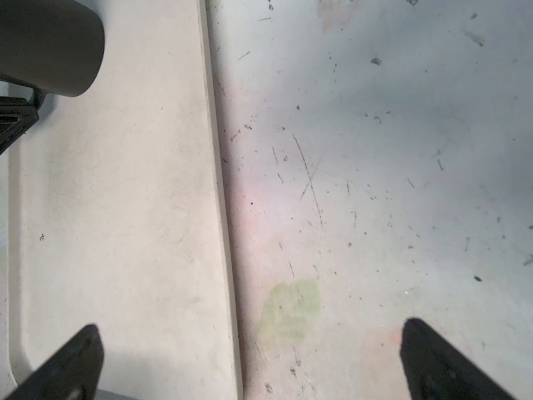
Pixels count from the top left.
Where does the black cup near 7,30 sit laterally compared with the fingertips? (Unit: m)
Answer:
Left: 0.170 m.
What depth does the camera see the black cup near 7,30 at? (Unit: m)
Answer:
Approx. 0.221 m.
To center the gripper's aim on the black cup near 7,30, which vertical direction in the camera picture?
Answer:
Up.
